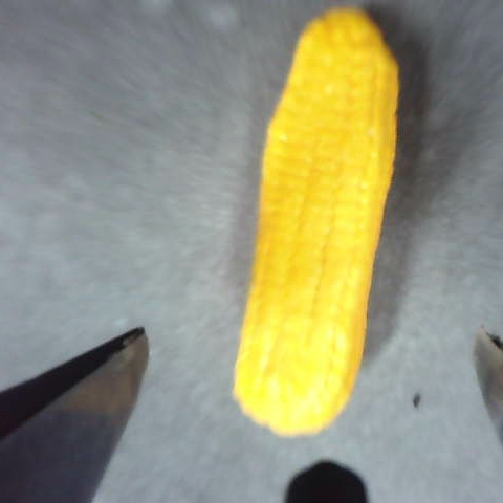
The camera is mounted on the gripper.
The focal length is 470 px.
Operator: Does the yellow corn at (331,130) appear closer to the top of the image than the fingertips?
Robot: Yes.
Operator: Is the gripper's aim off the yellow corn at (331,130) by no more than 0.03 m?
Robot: No.
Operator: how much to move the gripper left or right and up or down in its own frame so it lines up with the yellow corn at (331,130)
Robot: Right 0.003 m / up 0.055 m.
